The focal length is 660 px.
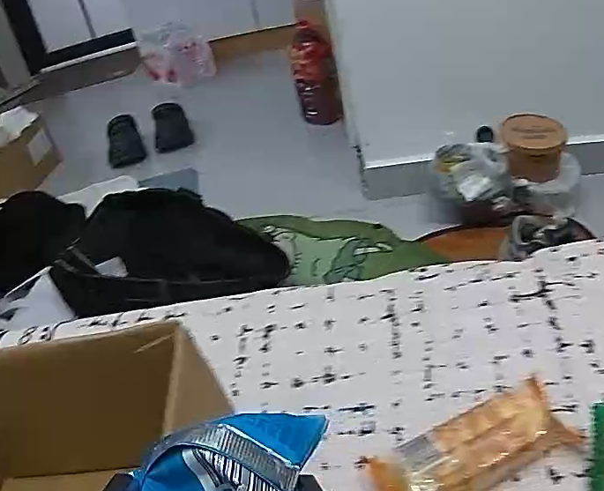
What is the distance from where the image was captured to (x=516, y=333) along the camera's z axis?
1.229 feet

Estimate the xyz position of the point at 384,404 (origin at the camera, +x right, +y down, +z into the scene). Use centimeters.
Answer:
(4.8, 8.9, 36.5)

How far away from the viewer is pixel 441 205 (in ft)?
4.456

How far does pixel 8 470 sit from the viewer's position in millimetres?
345

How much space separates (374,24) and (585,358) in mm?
1052

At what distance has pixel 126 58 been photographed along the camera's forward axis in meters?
2.790

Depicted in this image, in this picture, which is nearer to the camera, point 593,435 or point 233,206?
point 593,435

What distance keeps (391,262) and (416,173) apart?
10.39 inches

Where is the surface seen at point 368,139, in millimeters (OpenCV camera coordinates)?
(145, -230, 1413)

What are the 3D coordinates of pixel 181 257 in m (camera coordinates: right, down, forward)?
(-0.198, 0.019, 1.075)

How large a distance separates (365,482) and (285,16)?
7.505ft

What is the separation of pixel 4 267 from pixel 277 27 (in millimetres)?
1506

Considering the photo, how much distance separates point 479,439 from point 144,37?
2.309 m

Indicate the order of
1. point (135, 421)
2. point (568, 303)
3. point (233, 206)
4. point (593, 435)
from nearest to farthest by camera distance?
point (593, 435) → point (135, 421) → point (568, 303) → point (233, 206)

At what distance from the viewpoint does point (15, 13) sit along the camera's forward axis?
282.3 centimetres

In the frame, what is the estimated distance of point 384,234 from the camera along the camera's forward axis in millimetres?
1302

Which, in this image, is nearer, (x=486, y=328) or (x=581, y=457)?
(x=581, y=457)

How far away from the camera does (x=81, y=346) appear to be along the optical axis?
0.989 ft

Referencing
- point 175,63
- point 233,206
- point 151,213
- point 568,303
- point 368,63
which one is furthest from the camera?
point 175,63

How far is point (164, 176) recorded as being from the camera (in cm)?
170.1

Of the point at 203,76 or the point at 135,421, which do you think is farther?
the point at 203,76

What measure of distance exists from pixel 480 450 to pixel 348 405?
9.6 cm

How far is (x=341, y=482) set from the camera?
1.061 ft
